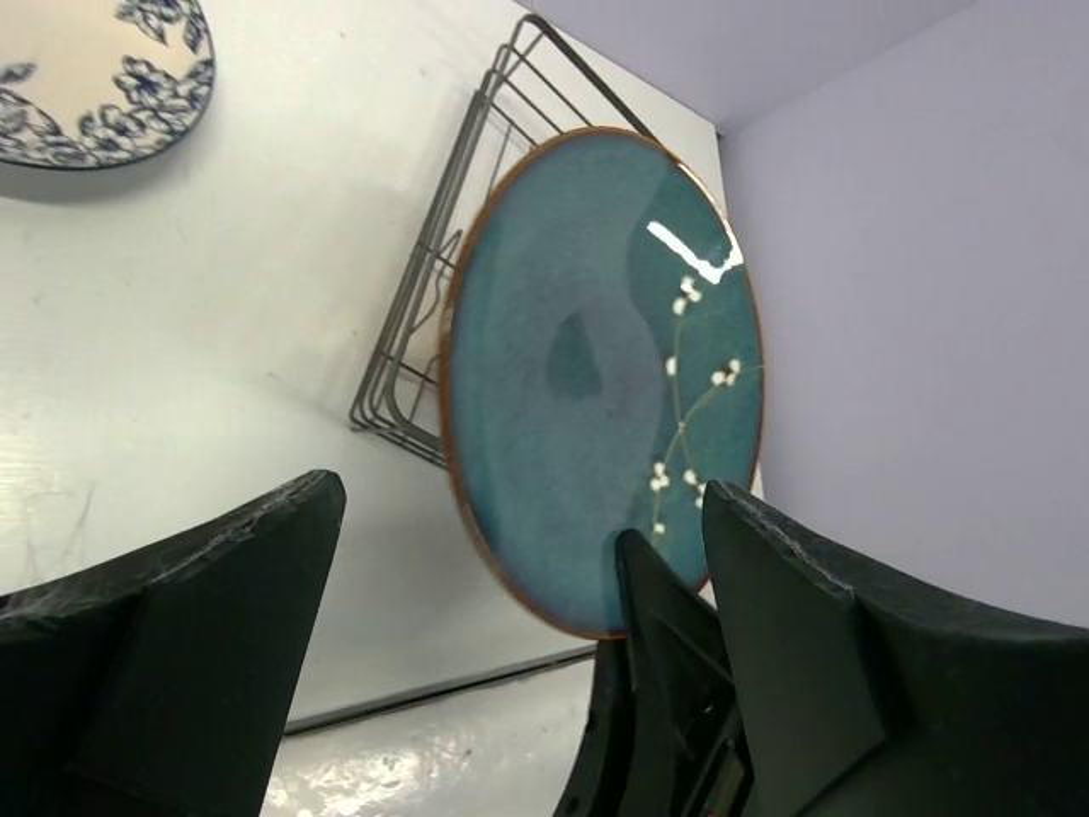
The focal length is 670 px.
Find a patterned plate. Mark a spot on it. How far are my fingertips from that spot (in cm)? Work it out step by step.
Where the fingertips would meet: pixel (517, 489), depth ~ 14.9 cm
Patterned plate: pixel (603, 390), depth ~ 29.5 cm
Ahead = object depth - fingertip depth = 29.5 - 14.9 = 14.6 cm
Right of the fingertips ~ 3.2 cm
Down from the fingertips ~ -2.7 cm
Total distance = sqrt(ahead**2 + right**2 + down**2) = sqrt(14.6**2 + 3.2**2 + (-2.7)**2) = 15.2 cm
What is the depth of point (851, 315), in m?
0.874
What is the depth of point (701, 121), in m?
0.982
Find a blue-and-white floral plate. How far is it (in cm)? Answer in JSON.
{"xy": [104, 77], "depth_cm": 41.5}
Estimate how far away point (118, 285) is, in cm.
42.3
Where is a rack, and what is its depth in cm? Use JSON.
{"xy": [519, 109], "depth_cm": 70.6}
